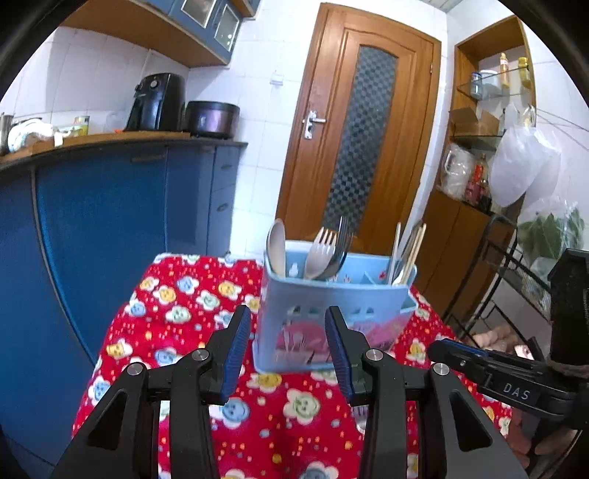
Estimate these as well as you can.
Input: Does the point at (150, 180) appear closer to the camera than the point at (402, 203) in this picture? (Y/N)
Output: Y
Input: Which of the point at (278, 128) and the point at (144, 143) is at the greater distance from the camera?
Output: the point at (278, 128)
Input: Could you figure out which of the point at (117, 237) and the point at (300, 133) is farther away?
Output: the point at (300, 133)
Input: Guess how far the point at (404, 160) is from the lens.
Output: 122cm
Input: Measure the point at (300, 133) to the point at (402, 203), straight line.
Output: 78cm
